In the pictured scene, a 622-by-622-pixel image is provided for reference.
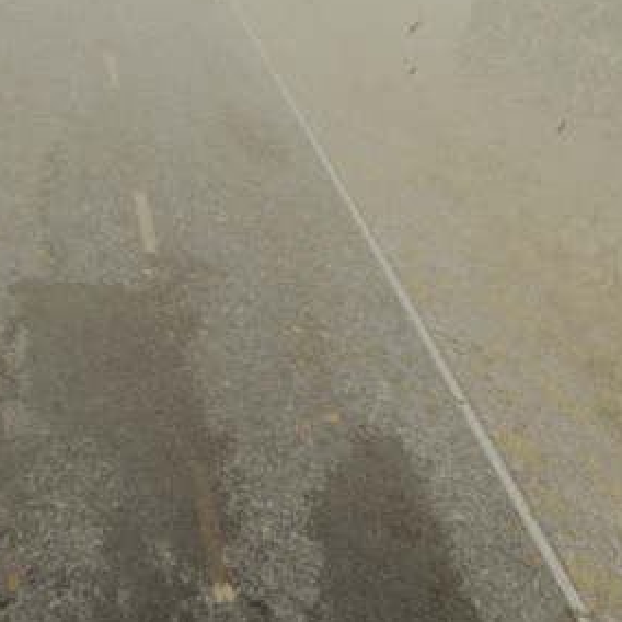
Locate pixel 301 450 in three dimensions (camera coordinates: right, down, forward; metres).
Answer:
(-0.12, 1.47, 7.21)

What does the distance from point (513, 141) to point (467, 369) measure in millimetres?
8202

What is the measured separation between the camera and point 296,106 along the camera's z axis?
49.0 feet

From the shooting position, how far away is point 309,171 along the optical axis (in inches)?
499

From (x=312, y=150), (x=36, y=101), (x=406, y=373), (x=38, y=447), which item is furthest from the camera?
(x=312, y=150)

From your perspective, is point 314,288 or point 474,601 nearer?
point 474,601

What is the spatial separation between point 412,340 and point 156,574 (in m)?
5.19

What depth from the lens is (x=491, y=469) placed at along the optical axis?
809cm

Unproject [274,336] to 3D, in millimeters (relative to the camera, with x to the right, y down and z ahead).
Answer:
(-473, 340, 8600)

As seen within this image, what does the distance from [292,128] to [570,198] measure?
5.85 meters

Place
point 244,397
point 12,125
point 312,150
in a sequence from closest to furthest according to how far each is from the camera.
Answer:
1. point 244,397
2. point 12,125
3. point 312,150

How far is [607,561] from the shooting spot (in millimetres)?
7757

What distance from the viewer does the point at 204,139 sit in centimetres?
1224

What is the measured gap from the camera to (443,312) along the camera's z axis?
425 inches

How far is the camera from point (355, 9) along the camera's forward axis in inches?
863

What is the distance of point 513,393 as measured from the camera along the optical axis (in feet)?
31.3

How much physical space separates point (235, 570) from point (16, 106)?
861cm

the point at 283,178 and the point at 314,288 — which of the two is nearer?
the point at 314,288

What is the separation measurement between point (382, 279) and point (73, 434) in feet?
18.3

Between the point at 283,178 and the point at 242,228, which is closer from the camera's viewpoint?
the point at 242,228

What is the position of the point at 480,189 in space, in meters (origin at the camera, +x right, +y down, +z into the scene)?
(3.07, -2.15, 14.19)

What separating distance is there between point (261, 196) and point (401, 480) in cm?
559

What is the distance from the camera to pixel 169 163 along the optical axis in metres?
11.2
